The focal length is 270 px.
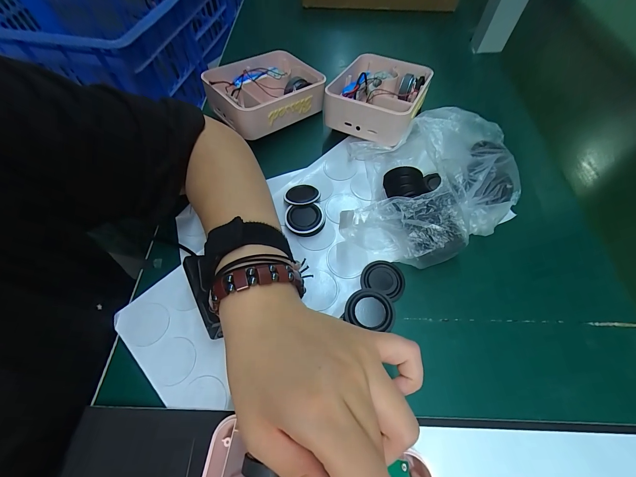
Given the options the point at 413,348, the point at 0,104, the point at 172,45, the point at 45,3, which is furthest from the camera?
the point at 45,3

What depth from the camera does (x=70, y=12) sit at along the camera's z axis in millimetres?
850

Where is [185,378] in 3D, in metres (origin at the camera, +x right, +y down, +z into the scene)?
(-0.105, 0.111, 0.219)

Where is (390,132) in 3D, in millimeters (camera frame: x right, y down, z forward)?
(77, -113, 292)

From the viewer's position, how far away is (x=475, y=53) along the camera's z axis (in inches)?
15.96

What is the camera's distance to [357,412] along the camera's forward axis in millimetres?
118

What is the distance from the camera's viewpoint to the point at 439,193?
0.226 m

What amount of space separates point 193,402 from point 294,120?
12.11 inches

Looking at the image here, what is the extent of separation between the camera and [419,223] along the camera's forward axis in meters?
0.227

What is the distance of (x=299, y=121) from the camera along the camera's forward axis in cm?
34.5

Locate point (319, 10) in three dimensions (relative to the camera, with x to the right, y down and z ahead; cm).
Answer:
(0.3, -40.7, 49.0)

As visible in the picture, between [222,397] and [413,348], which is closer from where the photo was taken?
[413,348]

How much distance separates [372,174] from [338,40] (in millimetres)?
422

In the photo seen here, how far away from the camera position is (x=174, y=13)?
0.457 meters

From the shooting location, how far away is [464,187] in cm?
25.4

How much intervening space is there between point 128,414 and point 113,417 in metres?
0.010

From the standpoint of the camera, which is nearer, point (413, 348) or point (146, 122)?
point (413, 348)

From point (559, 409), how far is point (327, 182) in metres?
0.270

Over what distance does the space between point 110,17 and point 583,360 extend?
1.325 metres

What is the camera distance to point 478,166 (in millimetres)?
269

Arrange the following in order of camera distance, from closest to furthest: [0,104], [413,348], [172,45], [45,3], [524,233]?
[413,348] < [0,104] < [524,233] < [172,45] < [45,3]

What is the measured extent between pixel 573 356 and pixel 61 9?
1.414 metres

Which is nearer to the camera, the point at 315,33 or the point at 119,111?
the point at 119,111
